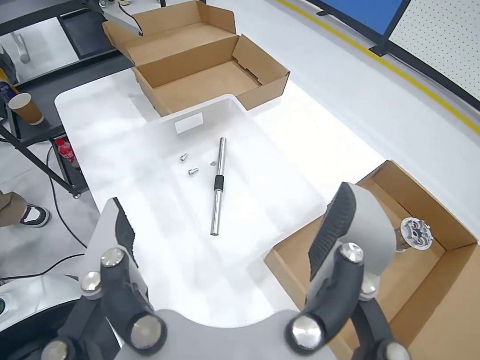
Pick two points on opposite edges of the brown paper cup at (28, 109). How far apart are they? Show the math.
Actual size ≈ 11.9 cm
Opposite edges: (14, 96), (41, 122)
Size in pixels = √((41 − 14)² + (122 − 96)²) = 37 px
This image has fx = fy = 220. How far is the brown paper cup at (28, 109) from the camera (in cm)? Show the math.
Depth = focal length × actual size / size in pixels = 220 × 11.9 / 37 = 70.8 cm
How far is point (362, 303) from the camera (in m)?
0.08
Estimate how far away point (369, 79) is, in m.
1.49
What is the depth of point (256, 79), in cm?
60.7
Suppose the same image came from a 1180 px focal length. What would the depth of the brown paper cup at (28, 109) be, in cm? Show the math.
Depth = focal length × actual size / size in pixels = 1180 × 11.9 / 37 = 379.5 cm
